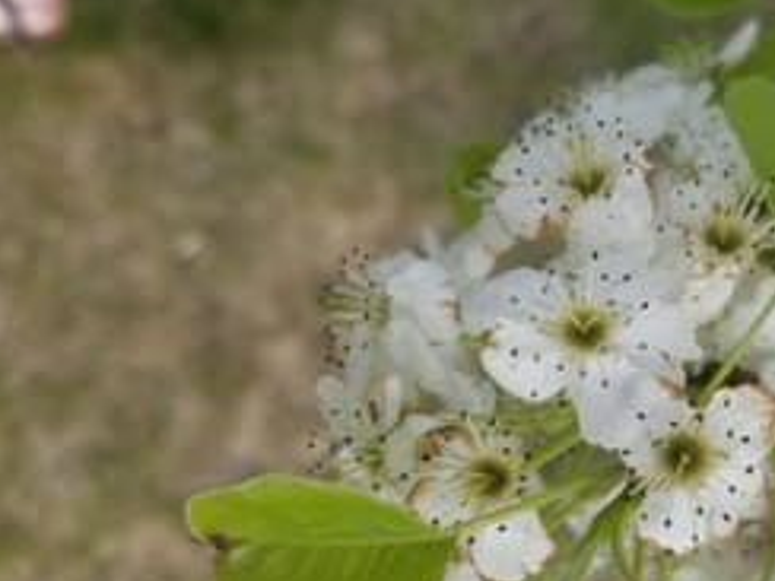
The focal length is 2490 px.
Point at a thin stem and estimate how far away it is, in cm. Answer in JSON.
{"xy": [744, 344], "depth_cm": 25.2}
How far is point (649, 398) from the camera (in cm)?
24.7
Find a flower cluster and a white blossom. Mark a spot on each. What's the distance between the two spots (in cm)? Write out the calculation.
Flower cluster: pixel (687, 379), depth ~ 26.4 cm
White blossom: pixel (586, 338), depth ~ 25.0 cm
Offset across the image ~ 1.2 cm
Depth offset = 26.4 - 25.0 = 1.4 cm
Total distance = sqrt(offset across the image**2 + depth offset**2) = sqrt(1.2**2 + 1.4**2) = 1.8 cm
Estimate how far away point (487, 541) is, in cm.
24.7
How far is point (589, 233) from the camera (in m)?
0.258
